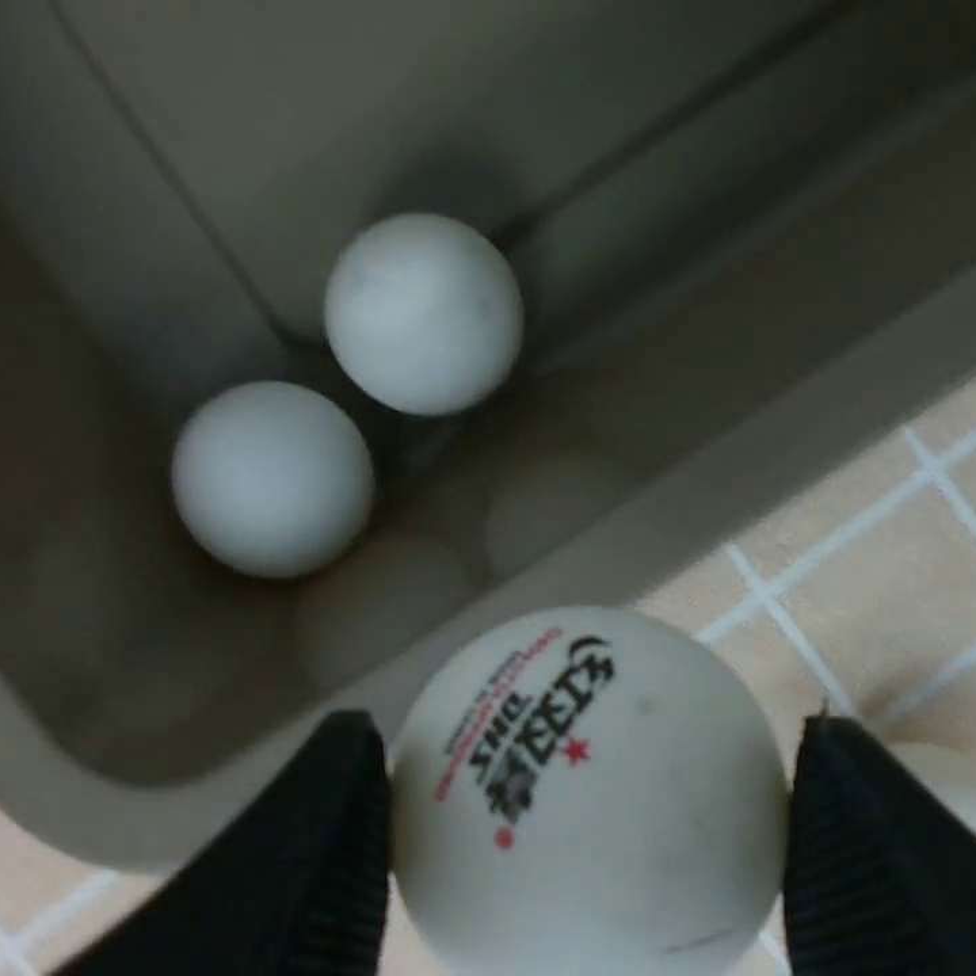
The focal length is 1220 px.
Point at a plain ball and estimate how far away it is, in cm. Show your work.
Location: (271, 476)
Endpoints: (200, 407), (343, 550)
Apparent span = sqrt((343 - 200)^2 + (550 - 407)^2) = 202 px
Real span: about 4.0 cm
Distance = focal length * real span / apparent span = 1220 * 4.0 / 202 = 24.2 cm
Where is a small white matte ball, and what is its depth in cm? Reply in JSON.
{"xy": [587, 801], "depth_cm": 10.2}
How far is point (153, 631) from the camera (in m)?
0.225
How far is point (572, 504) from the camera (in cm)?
20.3
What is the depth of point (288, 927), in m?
0.080
